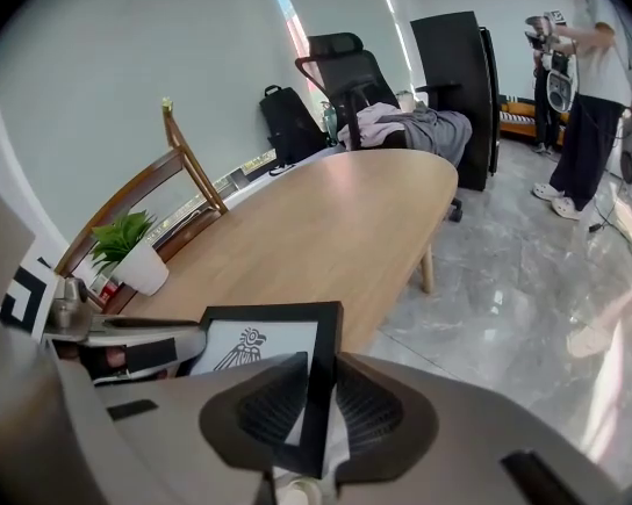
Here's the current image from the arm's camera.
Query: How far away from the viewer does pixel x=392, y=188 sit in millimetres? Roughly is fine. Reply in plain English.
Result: About 269 mm from the camera.
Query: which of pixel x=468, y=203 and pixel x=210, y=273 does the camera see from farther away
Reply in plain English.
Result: Pixel x=468, y=203 is the more distant one.
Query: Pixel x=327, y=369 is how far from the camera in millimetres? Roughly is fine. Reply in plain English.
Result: The depth is 96 mm.
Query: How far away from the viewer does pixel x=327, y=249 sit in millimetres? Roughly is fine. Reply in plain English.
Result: The depth is 207 mm.
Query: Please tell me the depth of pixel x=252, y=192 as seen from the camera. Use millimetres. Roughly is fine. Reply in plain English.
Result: Around 864 mm.
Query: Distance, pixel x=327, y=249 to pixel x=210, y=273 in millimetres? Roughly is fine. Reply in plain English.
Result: Looks like 199 mm.
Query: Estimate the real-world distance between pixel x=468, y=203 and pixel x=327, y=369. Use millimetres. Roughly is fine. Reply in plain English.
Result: The distance is about 1274 mm.
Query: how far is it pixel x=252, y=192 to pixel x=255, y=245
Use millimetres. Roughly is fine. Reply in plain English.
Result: 700 mm or so.
